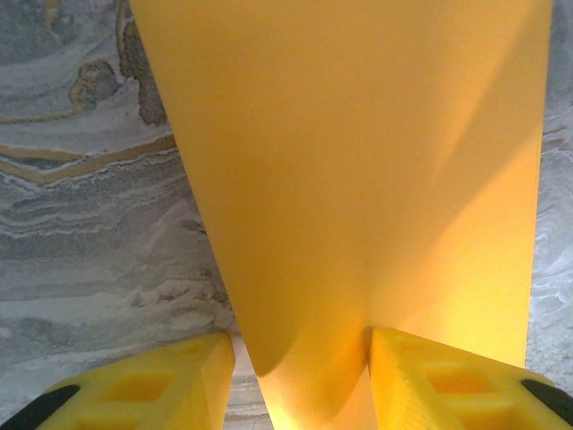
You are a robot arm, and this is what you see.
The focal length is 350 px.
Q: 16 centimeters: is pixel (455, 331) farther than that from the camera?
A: nope
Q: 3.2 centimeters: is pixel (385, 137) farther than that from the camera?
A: yep
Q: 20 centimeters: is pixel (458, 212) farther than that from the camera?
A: nope
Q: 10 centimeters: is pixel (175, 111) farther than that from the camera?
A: nope
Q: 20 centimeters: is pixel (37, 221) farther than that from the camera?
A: nope
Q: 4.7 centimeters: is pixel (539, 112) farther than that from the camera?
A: yep
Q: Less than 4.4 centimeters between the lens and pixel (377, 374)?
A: nope
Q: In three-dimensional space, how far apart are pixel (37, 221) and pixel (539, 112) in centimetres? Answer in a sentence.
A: The distance is about 12.1 centimeters.
